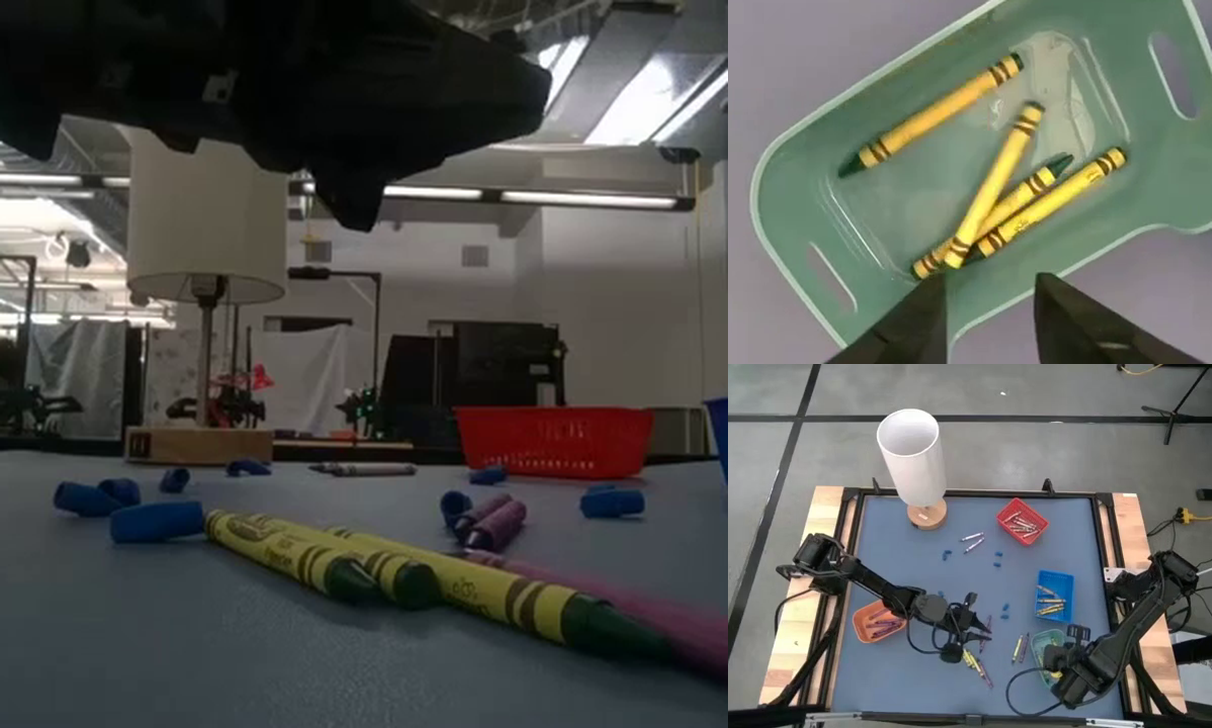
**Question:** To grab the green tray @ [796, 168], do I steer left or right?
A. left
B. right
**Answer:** A

